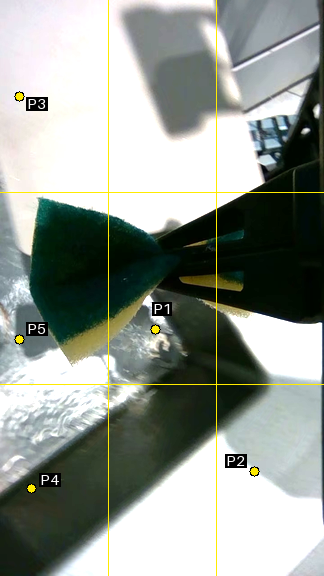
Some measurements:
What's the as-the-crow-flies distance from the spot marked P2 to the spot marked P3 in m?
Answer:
0.476 meters.
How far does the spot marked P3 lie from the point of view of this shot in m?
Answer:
0.320 meters.
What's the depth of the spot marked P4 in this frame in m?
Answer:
0.387 meters.
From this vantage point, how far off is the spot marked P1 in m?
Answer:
0.420 meters.
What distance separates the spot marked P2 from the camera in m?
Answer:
0.300 meters.
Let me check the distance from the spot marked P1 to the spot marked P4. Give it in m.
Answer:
0.267 meters.
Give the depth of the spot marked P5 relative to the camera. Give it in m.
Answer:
0.396 meters.
